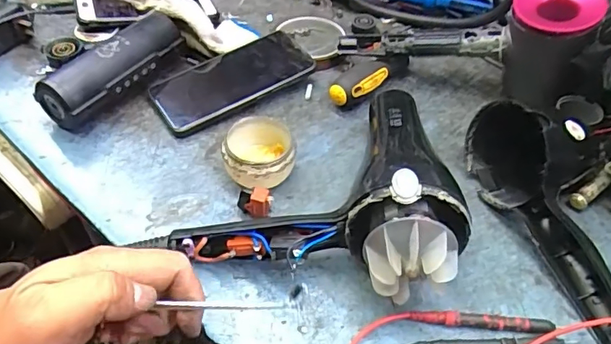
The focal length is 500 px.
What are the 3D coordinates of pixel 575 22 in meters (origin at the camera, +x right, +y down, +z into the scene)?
(0.238, -0.132, 0.444)

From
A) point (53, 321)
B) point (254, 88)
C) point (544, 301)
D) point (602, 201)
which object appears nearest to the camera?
point (53, 321)

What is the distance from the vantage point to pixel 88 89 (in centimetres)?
47.0

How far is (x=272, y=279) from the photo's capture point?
38.6cm

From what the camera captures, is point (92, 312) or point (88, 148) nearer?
point (92, 312)

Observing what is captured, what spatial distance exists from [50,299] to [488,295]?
0.972 feet

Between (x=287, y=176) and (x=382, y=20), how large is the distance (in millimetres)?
271

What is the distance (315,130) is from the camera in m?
0.500

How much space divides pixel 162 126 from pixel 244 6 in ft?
0.780

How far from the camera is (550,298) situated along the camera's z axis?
0.379 meters

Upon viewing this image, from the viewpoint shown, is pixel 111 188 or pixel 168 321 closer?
pixel 168 321

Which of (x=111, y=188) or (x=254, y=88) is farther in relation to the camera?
(x=254, y=88)

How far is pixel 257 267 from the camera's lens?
0.388 m

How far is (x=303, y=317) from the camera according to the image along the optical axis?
1.186 feet

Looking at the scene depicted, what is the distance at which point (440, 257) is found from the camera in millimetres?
316

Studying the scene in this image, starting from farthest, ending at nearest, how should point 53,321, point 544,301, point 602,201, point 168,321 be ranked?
point 602,201, point 544,301, point 168,321, point 53,321

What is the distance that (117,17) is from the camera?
56.4 centimetres

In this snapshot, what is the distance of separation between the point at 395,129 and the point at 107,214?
25.0 cm

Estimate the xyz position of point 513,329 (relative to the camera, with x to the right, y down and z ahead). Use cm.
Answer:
(14.7, 11.1, 35.7)

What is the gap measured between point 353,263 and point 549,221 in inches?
6.32

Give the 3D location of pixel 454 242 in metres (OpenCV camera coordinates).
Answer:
(0.099, 0.047, 0.334)

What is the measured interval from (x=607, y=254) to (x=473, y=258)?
10.9 cm

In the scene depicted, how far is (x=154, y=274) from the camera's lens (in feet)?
1.006
